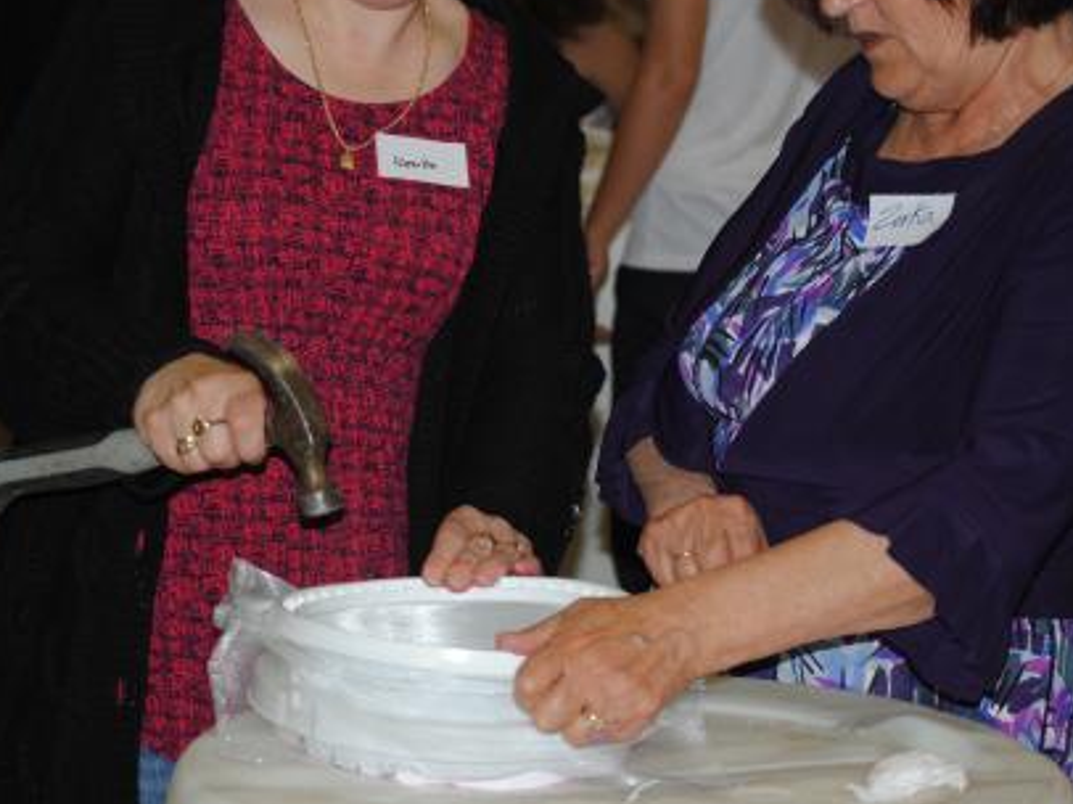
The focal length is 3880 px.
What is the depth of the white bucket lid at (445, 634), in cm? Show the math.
Edges: (282, 603), (616, 597)
Physical size ~ 25.1 cm
Apparent size = sqrt((616 - 282)**2 + (603 - 597)**2) = 334 px
Distance from the camera = focal length * physical size / apparent size = 3880 * 25.1 / 334 = 291.6 cm
